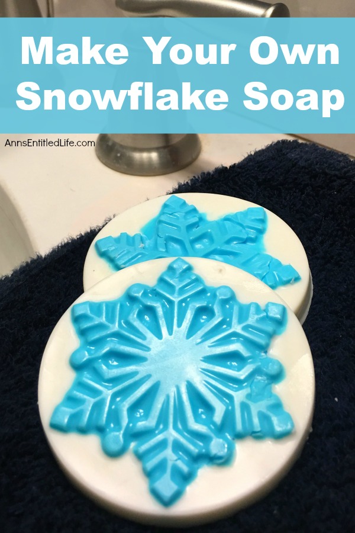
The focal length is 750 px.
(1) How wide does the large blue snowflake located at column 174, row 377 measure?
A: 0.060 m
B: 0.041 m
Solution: A
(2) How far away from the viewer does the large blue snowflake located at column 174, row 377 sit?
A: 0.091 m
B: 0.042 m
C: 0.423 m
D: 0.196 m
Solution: D
